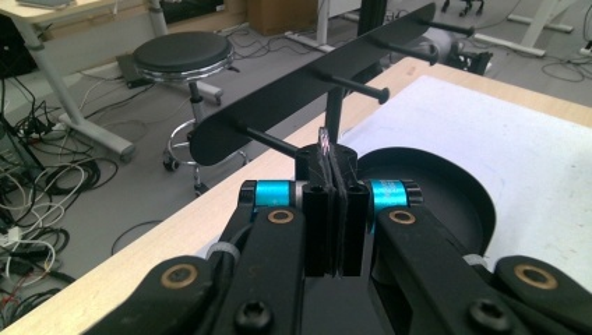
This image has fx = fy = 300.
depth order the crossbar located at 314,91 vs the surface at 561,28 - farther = surface at 561,28
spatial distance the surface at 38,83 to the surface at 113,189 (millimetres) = 1168
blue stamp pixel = No blue stamp visible
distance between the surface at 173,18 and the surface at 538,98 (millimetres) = 2395
